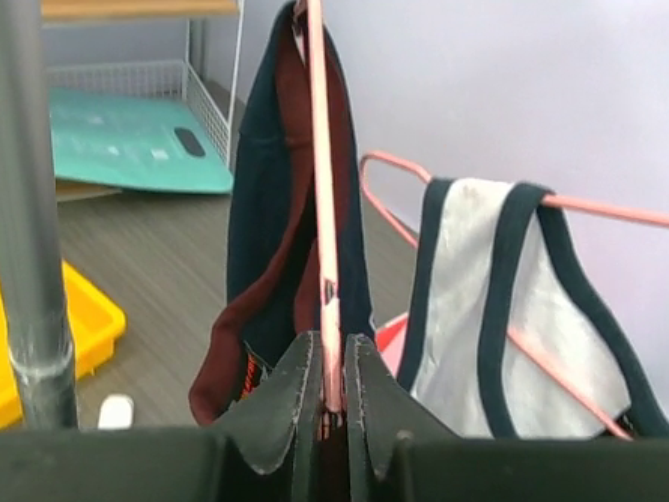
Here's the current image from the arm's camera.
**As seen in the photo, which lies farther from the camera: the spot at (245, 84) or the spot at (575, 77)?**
I think the spot at (245, 84).

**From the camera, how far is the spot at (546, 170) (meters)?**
It's about 0.729 meters away.

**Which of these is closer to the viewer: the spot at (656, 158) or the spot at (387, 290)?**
I'd say the spot at (656, 158).

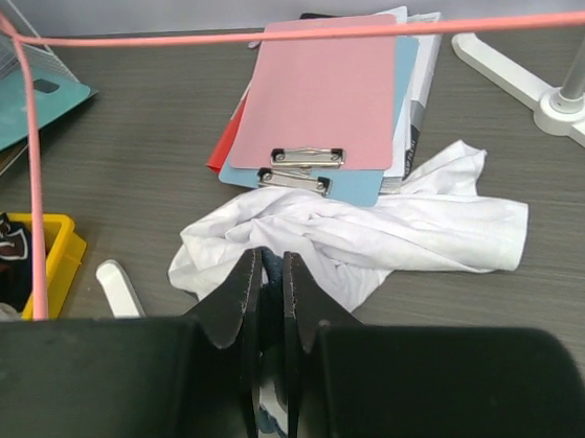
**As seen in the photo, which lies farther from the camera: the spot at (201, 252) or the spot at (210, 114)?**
I think the spot at (210, 114).

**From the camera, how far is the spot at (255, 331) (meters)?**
It's about 0.094 meters away.

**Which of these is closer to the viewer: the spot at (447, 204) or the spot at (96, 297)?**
I'd say the spot at (447, 204).

